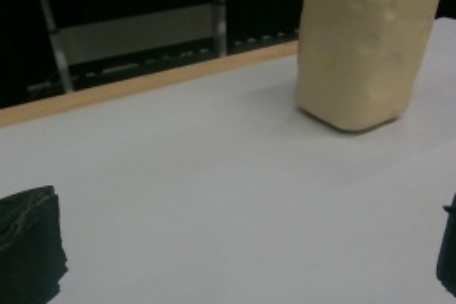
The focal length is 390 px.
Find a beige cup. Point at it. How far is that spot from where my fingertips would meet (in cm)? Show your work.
Where the fingertips would meet: at (246, 215), depth ≈ 11.4 cm
Beige cup: at (366, 30), depth ≈ 27.4 cm
Ahead = object depth - fingertip depth = 27.4 - 11.4 = 16.0 cm
Right of the fingertips ≈ 10.0 cm
Down from the fingertips ≈ -12.2 cm
Straight-line distance = √(ahead² + right² + down²) = √(16.0² + 10.0² + (-12.2)²) = 22.5 cm
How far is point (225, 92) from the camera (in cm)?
41.3
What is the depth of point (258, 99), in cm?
39.3
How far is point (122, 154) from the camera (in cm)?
31.9
